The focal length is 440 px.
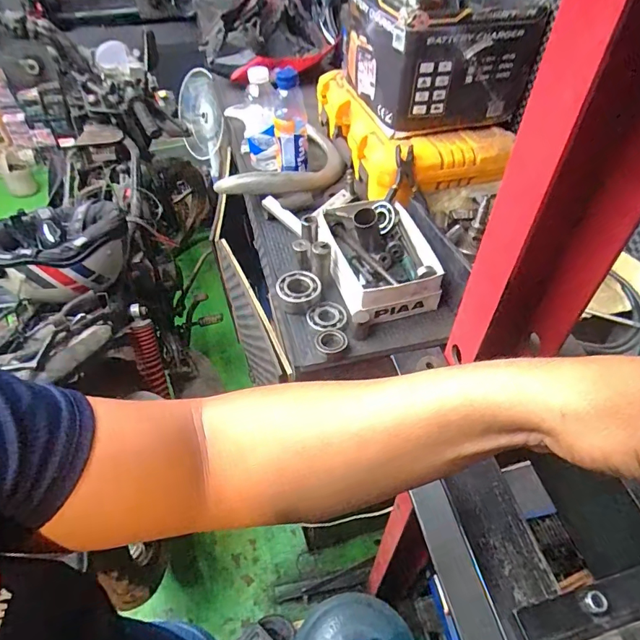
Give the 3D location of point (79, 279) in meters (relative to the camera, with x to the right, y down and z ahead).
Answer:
(-0.480, -0.081, 0.890)

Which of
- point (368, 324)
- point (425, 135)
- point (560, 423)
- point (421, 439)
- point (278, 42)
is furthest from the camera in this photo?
point (278, 42)

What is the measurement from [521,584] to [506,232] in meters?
0.259

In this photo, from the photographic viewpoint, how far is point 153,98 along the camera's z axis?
125.9 cm

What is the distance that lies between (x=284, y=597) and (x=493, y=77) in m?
1.325

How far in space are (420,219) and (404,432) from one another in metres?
0.527

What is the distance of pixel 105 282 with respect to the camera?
0.929 metres

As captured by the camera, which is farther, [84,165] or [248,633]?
[84,165]

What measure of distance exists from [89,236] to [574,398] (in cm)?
90.6

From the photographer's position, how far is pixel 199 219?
7.597 ft

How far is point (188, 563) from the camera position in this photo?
1282 millimetres

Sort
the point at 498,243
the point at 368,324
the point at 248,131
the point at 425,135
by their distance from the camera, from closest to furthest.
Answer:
the point at 498,243 < the point at 368,324 < the point at 425,135 < the point at 248,131

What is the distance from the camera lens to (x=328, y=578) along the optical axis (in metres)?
1.180

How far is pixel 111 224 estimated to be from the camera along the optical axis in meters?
0.887

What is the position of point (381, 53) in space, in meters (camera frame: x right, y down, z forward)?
(0.105, -0.458, 0.752)

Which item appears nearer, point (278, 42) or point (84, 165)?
point (278, 42)

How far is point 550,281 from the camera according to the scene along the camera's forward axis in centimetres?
34.8

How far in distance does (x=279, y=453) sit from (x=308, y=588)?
1.111 meters

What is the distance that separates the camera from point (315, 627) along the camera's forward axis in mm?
877

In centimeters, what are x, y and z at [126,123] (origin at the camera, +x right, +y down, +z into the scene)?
(-61.9, -62.9, 141.3)

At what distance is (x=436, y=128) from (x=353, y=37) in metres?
0.228

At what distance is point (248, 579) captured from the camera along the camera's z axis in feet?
4.136

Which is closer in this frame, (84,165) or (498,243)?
(498,243)
